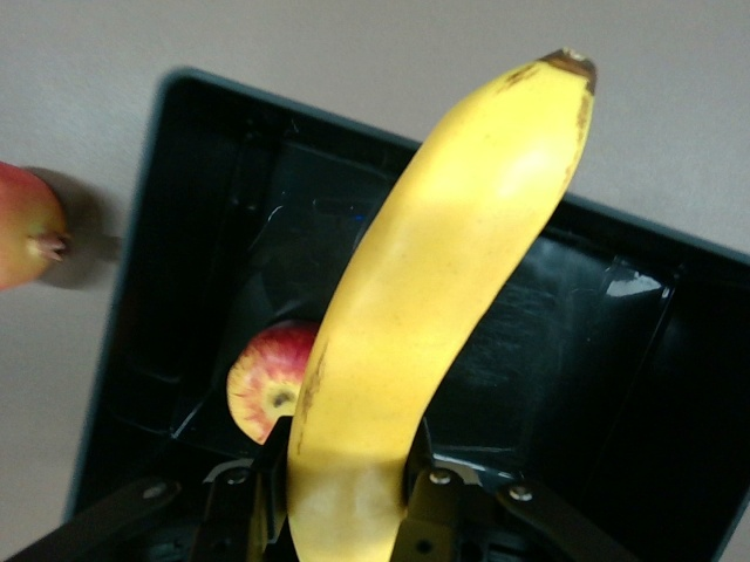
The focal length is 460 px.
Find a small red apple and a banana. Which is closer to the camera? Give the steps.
Small red apple: at (268, 381), depth ≈ 24.3 cm
Banana: at (447, 268), depth ≈ 10.6 cm
Depths: 10.6 < 24.3
Closer to the camera: banana
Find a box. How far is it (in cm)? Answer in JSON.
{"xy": [585, 351], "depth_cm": 31.2}
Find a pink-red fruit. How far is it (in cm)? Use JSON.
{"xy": [22, 223], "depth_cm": 24.3}
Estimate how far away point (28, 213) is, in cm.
24.6
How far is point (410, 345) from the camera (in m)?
0.113
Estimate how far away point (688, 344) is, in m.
0.282
